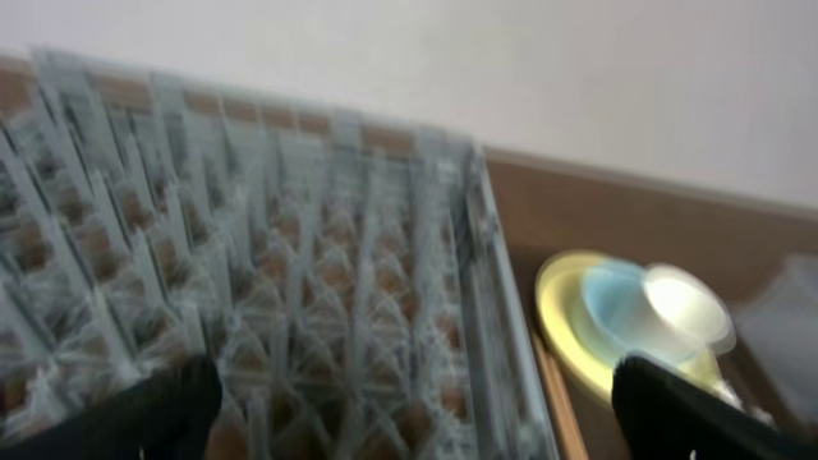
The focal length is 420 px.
Keeping the gripper fixed, to line up with it the round yellow plate at column 564, row 268 would have to be pushed in this view to the left.
The side of the image the grey dish rack at column 253, row 229 must move toward to reach the round yellow plate at column 564, row 268 is the right.
